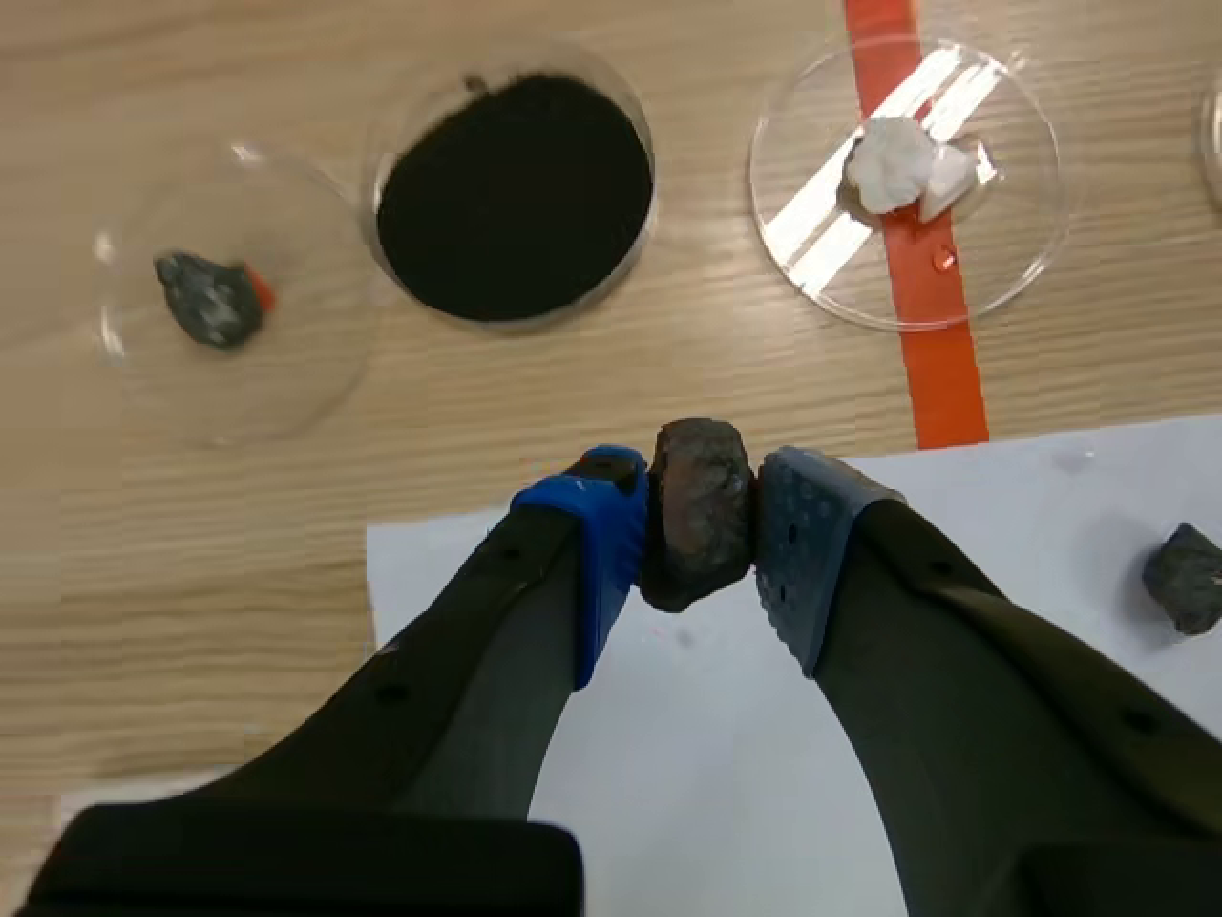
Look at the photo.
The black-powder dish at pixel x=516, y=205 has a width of 82 millimetres.
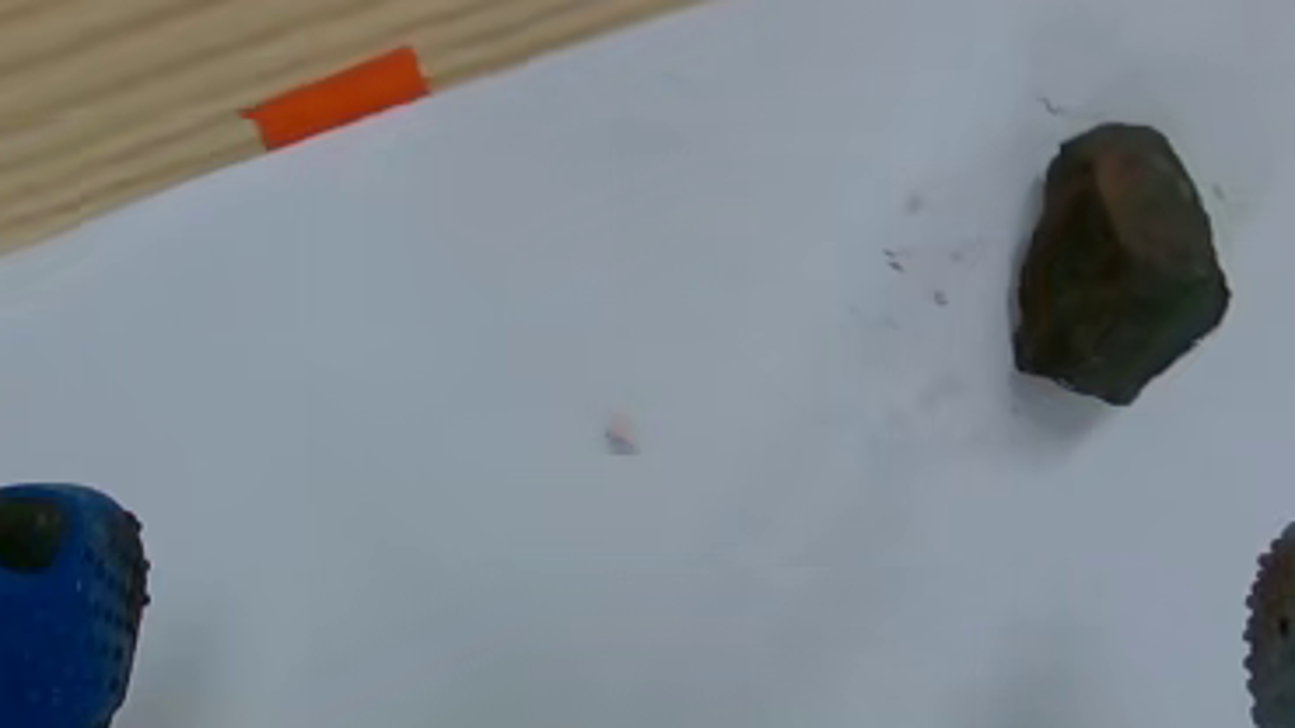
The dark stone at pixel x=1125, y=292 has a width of 21 millimetres.
